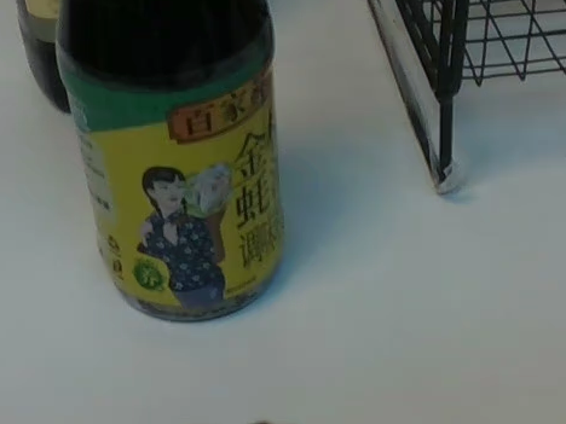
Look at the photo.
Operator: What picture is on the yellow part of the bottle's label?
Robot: a woman with dark braided hair
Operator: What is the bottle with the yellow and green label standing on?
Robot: a white surface
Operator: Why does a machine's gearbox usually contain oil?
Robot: The oil reduces friction and wear between the gears and helps carry away heat.
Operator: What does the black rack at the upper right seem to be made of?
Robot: metal wire
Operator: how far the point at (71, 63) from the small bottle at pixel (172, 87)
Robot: About 2.8 centimetres.
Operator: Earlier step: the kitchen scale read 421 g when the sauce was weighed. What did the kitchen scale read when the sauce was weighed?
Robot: The kitchen scale read 421 g.
